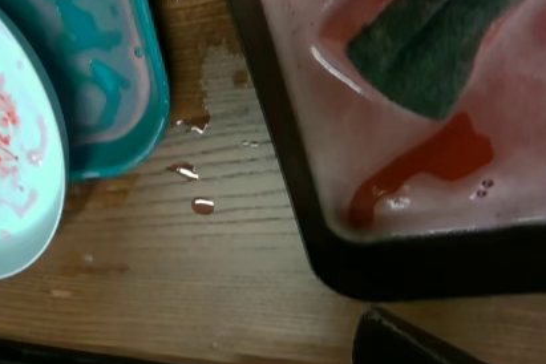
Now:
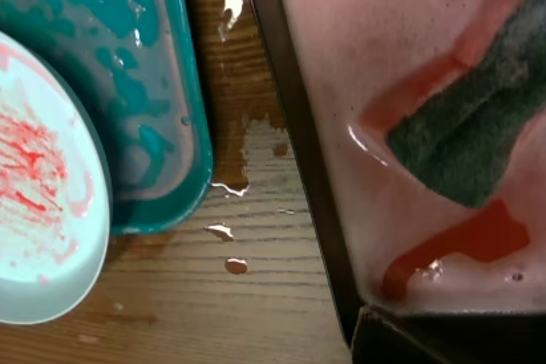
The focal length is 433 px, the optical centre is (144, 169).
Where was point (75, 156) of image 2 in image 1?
[25, 98]
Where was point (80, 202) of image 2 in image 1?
[35, 149]
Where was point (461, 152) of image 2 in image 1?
[424, 58]
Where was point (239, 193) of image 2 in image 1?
[201, 128]
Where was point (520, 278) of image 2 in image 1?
[484, 194]
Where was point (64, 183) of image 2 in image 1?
[17, 130]
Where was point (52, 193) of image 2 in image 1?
[5, 141]
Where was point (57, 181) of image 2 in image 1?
[10, 128]
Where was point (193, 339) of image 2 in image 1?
[164, 284]
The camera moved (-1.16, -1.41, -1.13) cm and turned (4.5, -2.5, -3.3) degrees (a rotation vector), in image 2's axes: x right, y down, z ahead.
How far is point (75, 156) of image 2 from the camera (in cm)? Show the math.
Match in image 1: (25, 98)
Lens distortion: small
Without the rotation = (25, 98) rotated by (-4.5, 2.5, 3.3) degrees = (49, 127)
Shift in y = 127 - 156 = -29 px
Pixels from centre = 127 - 169 = -42 px
Depth = (focal length · move down - pixels from centre · move ahead) / shift = (433 · (-1.41) - (-42) · (-1.13)) / (-29) = (-610.53 - 47.46) / (-29) = -657.99 / (-29) = 22.7 cm
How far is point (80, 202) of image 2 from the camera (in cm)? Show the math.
Match in image 1: (35, 149)
Lens distortion: small
Without the rotation = (35, 149) rotated by (-4.5, 2.5, 3.3) degrees = (55, 177)
Shift in x = 55 - 80 = -25 px
Pixels from centre = 55 - 144 = -89 px
Depth = (focal length · move right - pixels from centre · move ahead) / shift = (433 · (-1.16) - (-89) · (-1.13)) / (-25) = (-502.28 - 100.57) / (-25) = -602.85 / (-25) = 24.1 cm
